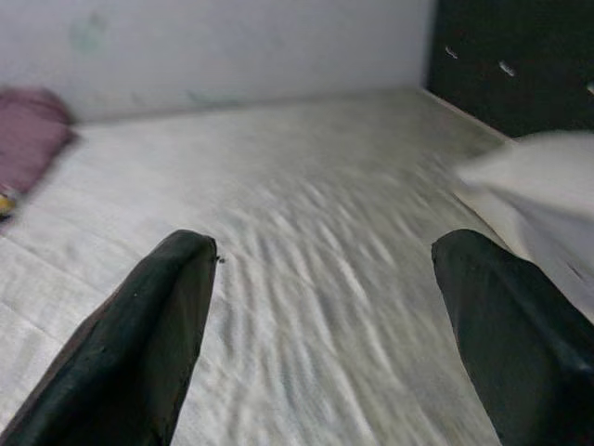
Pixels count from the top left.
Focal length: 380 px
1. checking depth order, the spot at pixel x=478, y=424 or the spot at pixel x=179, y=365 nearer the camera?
The spot at pixel x=179, y=365 is closer.
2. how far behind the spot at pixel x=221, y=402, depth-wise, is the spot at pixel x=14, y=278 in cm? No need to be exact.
Roughly 21 cm farther from the camera.
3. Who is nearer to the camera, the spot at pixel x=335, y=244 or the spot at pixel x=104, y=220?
The spot at pixel x=335, y=244 is in front.
